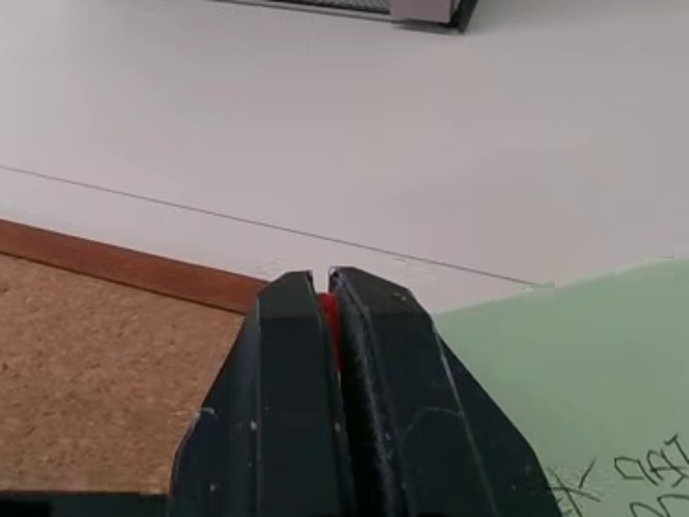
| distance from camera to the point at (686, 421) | 4.1 in |
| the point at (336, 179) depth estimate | 13.8 in |
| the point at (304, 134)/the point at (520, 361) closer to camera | the point at (520, 361) |
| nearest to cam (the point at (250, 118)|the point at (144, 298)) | the point at (144, 298) |
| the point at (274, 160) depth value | 14.2 in |
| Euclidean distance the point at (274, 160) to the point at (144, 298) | 4.5 in |
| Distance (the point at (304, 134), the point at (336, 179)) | 1.7 in |
